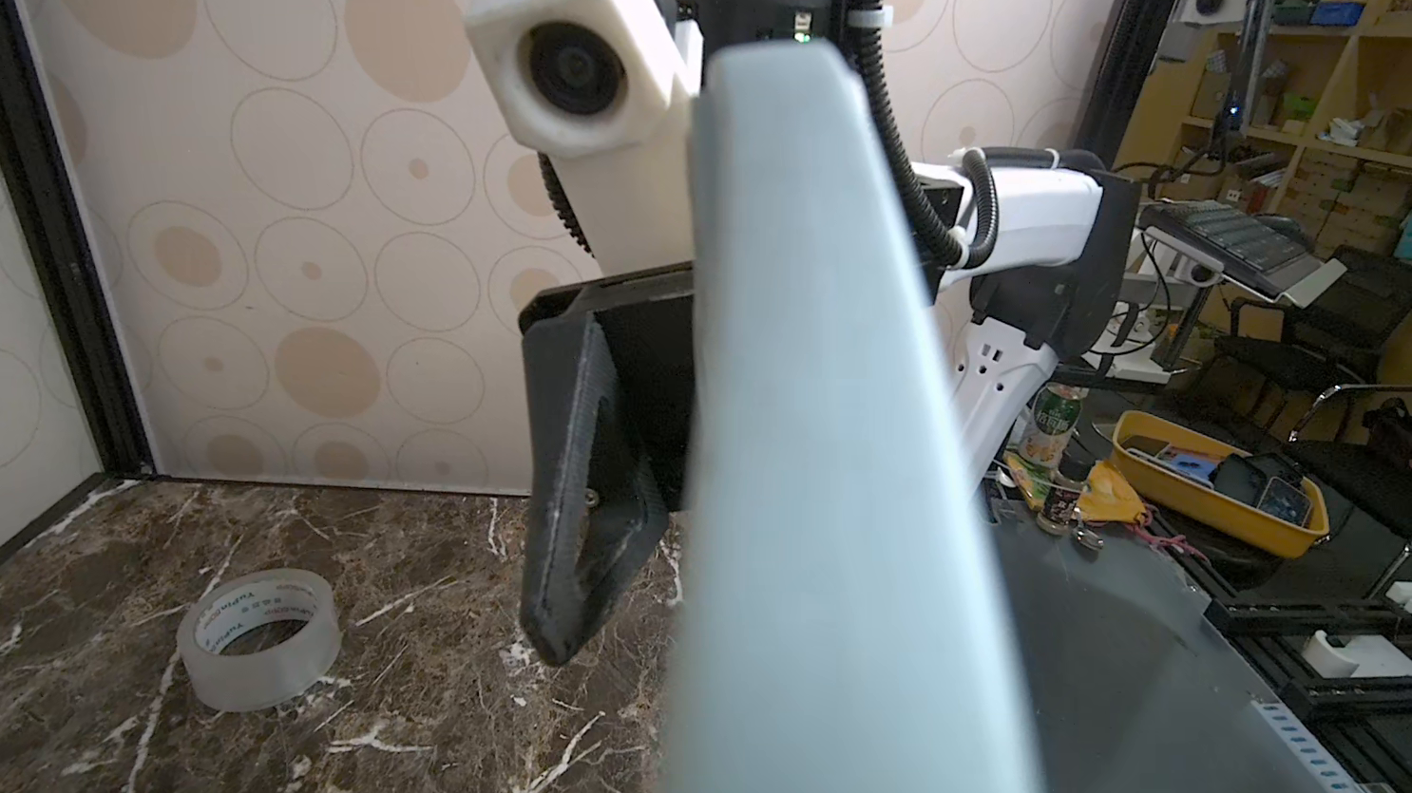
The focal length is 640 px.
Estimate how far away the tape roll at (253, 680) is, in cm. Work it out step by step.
Real span ~ 10.5 cm
Edge pixels: (243, 575), (275, 703)
Span in pixels = sqrt((275 - 243)**2 + (703 - 575)**2) = 132 px
Depth = focal length * real span / span in pixels = 640 * 10.5 / 132 = 50.9 cm
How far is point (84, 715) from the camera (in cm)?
45.6
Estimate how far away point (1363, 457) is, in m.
2.153
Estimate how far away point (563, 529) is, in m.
0.132
